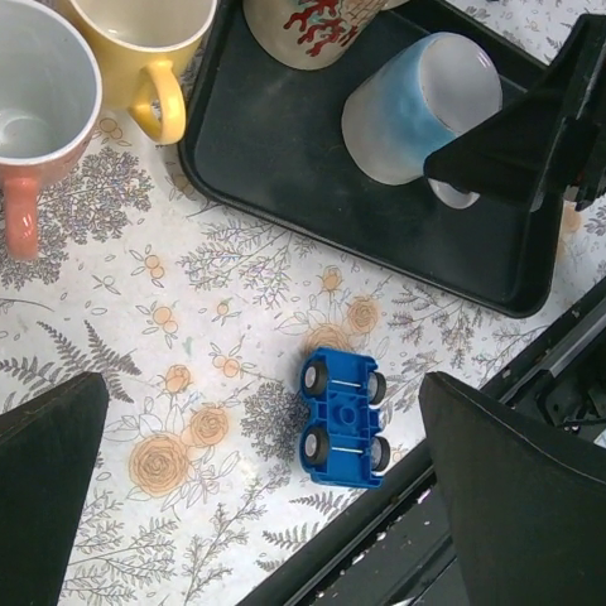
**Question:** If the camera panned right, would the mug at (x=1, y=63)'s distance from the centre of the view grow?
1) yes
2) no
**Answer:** 1

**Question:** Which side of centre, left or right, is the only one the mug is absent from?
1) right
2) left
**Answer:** 1

